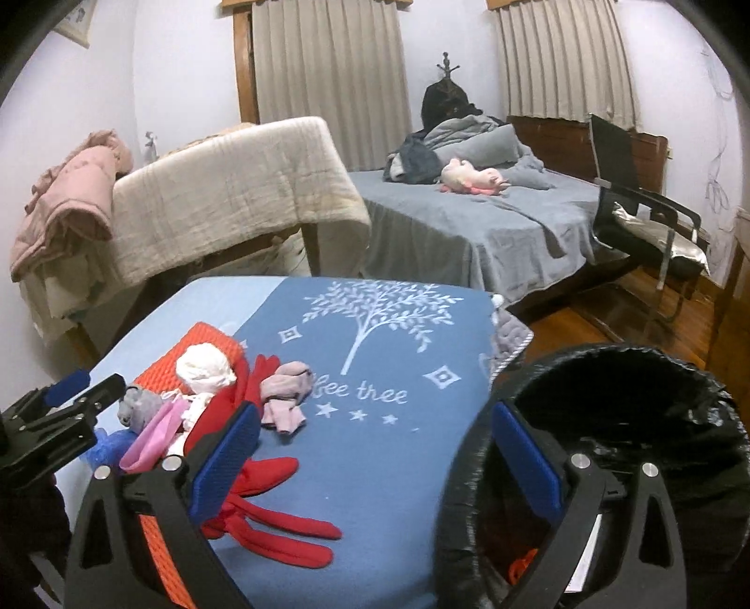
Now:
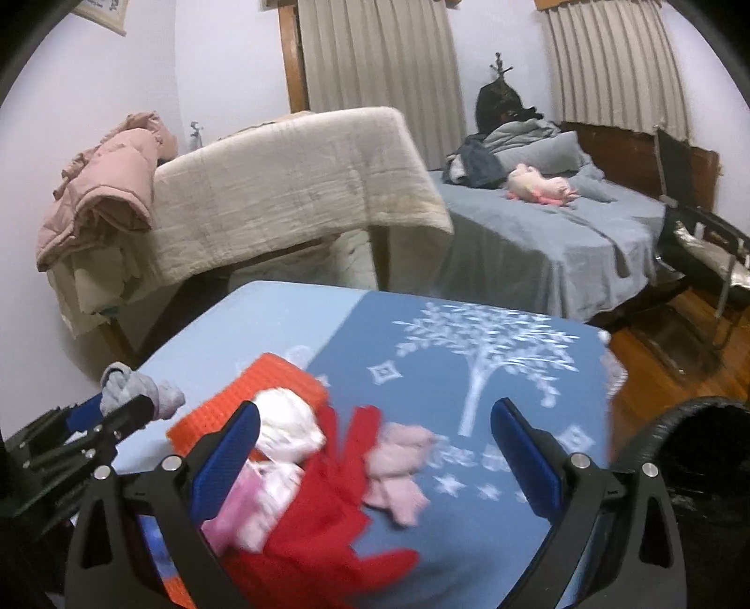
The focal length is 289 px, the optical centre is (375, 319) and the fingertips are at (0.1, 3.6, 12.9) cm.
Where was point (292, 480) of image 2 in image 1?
[207, 403]
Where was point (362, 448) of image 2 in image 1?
[259, 381]
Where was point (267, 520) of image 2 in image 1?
[187, 433]
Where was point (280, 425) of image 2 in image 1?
[202, 366]
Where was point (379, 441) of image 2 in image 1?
[271, 375]
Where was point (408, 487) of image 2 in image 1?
[291, 408]
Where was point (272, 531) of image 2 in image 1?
[190, 439]
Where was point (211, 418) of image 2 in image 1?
[156, 373]
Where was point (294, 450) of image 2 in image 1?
[211, 384]
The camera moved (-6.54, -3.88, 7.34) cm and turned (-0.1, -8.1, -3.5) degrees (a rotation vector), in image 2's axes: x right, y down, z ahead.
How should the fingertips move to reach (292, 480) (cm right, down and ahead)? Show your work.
Same point in image 1: (207, 403)
Lens distortion: too large to triangulate
Depth by eye ≈ 15.5 cm
Right of the camera ≈ -5.2 cm
Down from the camera ≈ 10.1 cm
Offset = (right, down, depth) − fingertips = (-5.2, 10.1, 15.5) − (0.1, 3.6, 12.9) = (-5.3, 6.5, 2.6) cm
Between the fingers? no
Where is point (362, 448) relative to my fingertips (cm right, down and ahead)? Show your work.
Same point in image 1: (259, 381)
Lens distortion: small
Corrected for the turn = (259, 381) rotated by (0.1, 8.1, 3.5) degrees = (301, 372)
Disparity in y = 372 − 448 = -76 px
Pixels from centre = 372 − 319 = 53 px
Depth = (focal length × move down − pixels from centre × move ahead) ÷ disparity = (289 × (-3.88) − 53 × 7.34) ÷ (-76) = (-1121.32 − 389.02) ÷ (-76) = -1510.34 ÷ (-76) = 19.9 cm
Right of the camera ≈ -0.9 cm
Down from the camera ≈ 9.5 cm
Offset = (right, down, depth) − fingertips = (-0.9, 9.5, 19.9) − (0.1, 3.6, 12.9) = (-1.0, 5.9, 7.0) cm
Between the fingers? no
